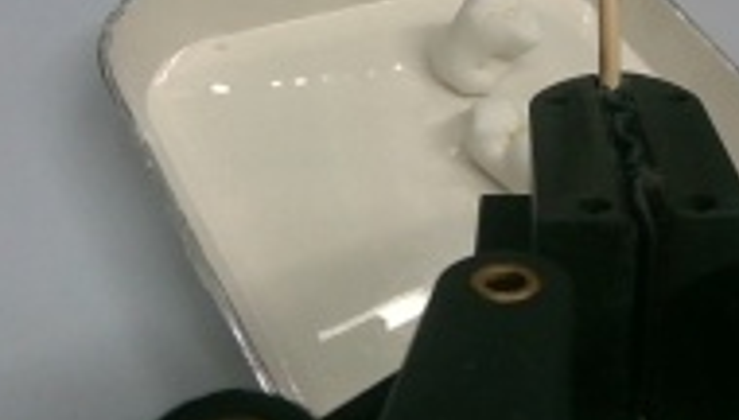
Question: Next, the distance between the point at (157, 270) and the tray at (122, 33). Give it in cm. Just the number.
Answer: 5.3

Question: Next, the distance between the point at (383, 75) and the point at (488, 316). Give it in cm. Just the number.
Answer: 15.5

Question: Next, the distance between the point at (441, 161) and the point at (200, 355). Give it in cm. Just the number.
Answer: 7.1

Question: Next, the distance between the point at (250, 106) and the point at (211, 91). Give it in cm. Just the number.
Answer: 1.0

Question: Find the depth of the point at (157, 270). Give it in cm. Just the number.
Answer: 17.9

